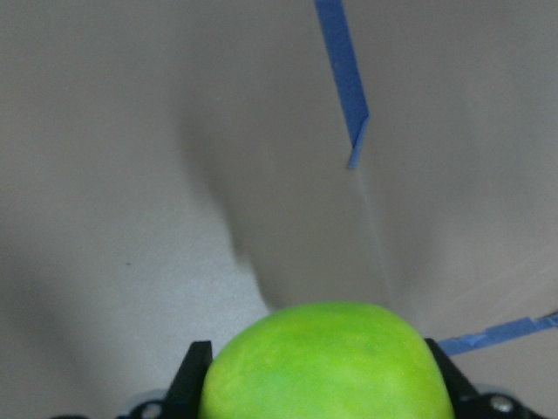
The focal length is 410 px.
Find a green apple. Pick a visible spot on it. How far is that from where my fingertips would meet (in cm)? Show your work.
Where the fingertips would meet: at (310, 355), depth ~ 16.0 cm
Green apple: at (324, 360), depth ~ 12.3 cm
Forward = object depth - fingertip depth = 12.3 - 16.0 = -3.7 cm
Right of the fingertips ~ 0.2 cm
Down from the fingertips ~ -1.2 cm
Distance = sqrt(forward**2 + right**2 + down**2) = sqrt((-3.7)**2 + 0.2**2 + (-1.2)**2) = 3.9 cm
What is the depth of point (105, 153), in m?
0.17
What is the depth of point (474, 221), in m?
0.17
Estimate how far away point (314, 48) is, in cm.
15.5
